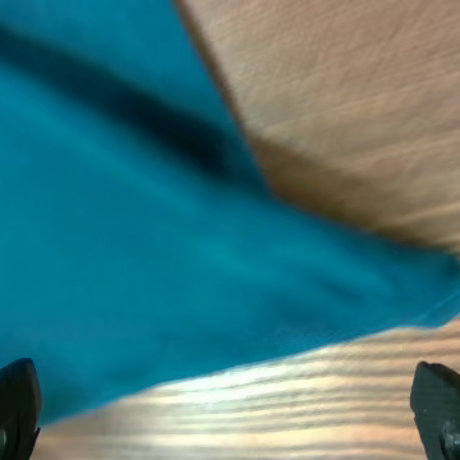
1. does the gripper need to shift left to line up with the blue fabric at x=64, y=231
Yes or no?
Yes
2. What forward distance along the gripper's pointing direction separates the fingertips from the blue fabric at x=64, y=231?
13.3 cm
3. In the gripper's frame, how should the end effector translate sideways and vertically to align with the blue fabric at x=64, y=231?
9.4 cm to the left and 2.4 cm down
